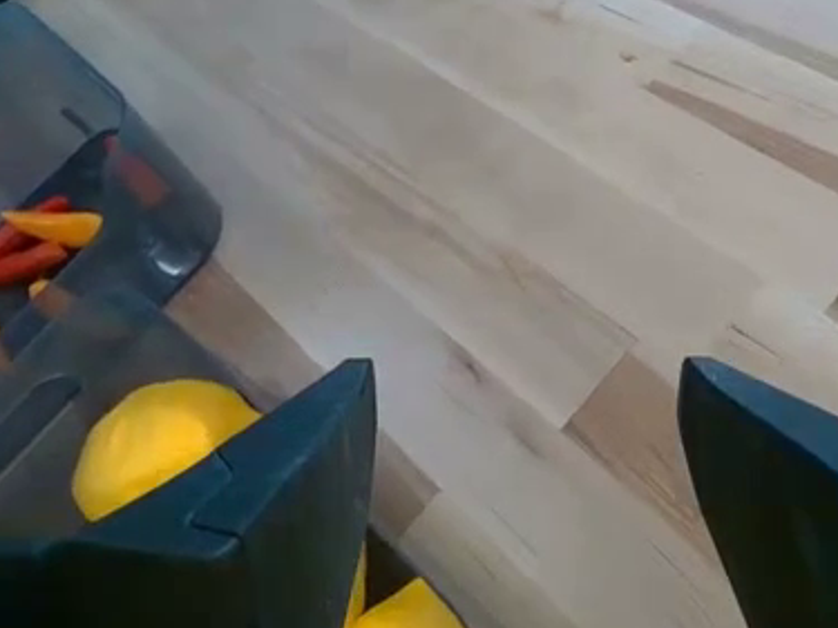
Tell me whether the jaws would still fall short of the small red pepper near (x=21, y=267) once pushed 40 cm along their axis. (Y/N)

N

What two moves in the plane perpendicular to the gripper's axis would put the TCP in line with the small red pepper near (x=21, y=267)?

The sideways and vertical offset from the gripper's axis to the small red pepper near (x=21, y=267) is 23.2 cm left and 6.8 cm down.

